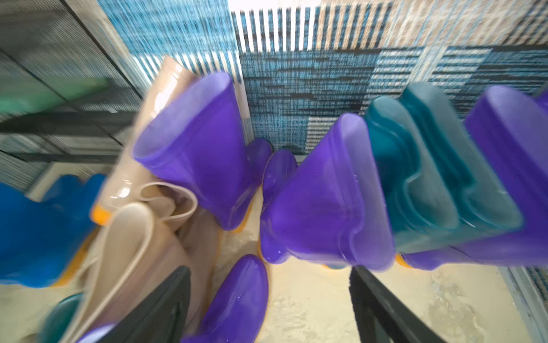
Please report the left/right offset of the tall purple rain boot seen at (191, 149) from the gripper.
Left: 9.9 centimeters.
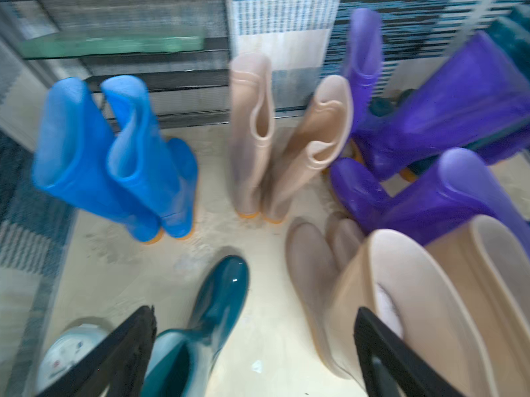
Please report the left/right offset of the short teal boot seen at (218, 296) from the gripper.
Left: 6.2 centimeters.
